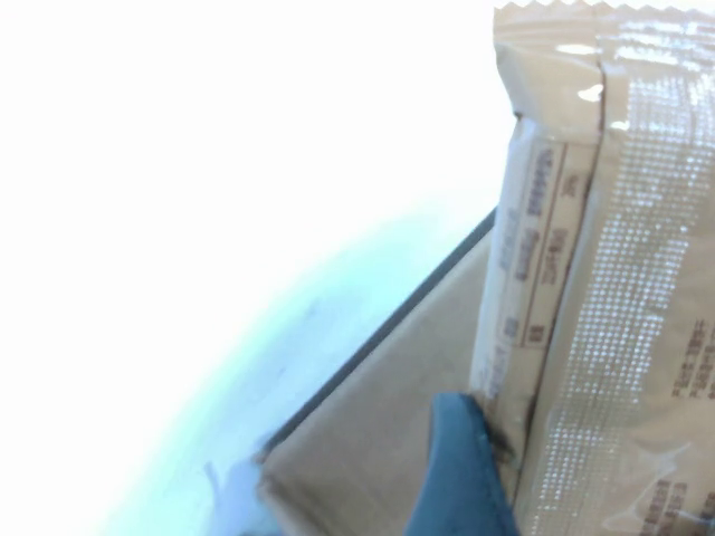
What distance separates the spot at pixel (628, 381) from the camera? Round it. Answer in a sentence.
The spot at pixel (628, 381) has a depth from the camera of 11 cm.
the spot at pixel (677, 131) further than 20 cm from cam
No.
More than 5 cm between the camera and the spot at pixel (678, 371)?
Yes.
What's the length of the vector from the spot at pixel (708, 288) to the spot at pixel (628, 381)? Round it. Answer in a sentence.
The real-world distance between the spot at pixel (708, 288) and the spot at pixel (628, 381) is approximately 2 cm.
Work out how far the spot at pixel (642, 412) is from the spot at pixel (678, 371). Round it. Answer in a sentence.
The estimated distance from the spot at pixel (678, 371) to the spot at pixel (642, 412) is 1 cm.
